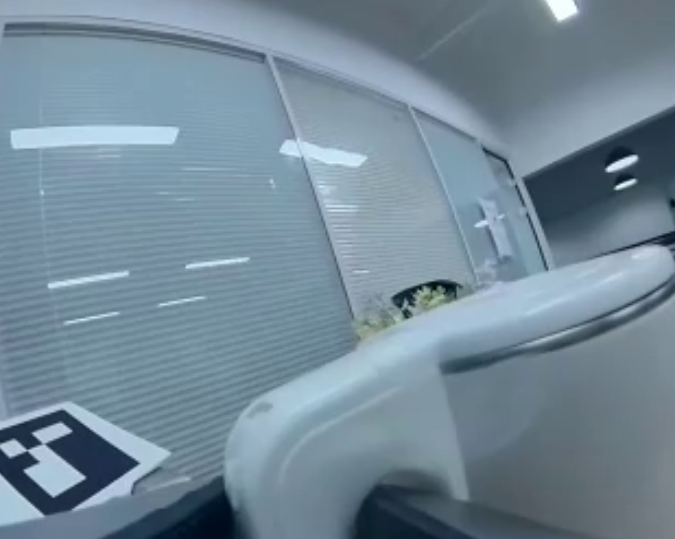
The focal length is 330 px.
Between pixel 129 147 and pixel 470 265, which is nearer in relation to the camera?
pixel 129 147

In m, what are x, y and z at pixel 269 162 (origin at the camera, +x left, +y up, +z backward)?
(0.237, 0.387, -1.155)

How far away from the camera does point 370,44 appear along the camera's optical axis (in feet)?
6.899

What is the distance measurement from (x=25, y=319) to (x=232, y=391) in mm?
539

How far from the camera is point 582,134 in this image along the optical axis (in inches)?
110.94

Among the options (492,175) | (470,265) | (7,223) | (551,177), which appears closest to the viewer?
(7,223)

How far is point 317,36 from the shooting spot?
172.8cm

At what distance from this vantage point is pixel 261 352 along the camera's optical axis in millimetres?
895

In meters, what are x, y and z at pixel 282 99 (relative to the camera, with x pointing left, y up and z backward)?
(0.216, 0.717, -1.314)

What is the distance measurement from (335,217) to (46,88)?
1058mm

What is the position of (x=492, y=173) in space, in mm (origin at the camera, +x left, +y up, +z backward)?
(-1332, 844, -2733)

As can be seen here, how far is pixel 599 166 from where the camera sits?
358.7cm

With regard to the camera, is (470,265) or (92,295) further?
(470,265)

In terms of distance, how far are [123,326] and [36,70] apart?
85.3 centimetres

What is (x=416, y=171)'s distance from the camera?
181.4cm

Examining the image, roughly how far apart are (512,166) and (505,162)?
7.51 inches

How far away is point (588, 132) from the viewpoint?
2.766m

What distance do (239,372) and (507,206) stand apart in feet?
8.816

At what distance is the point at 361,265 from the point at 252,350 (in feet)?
1.861

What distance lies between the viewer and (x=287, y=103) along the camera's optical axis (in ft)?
4.314

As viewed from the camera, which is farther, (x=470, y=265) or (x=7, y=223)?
(x=470, y=265)

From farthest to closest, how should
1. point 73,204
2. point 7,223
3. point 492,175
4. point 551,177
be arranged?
point 551,177 → point 492,175 → point 73,204 → point 7,223

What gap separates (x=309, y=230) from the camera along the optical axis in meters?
1.166
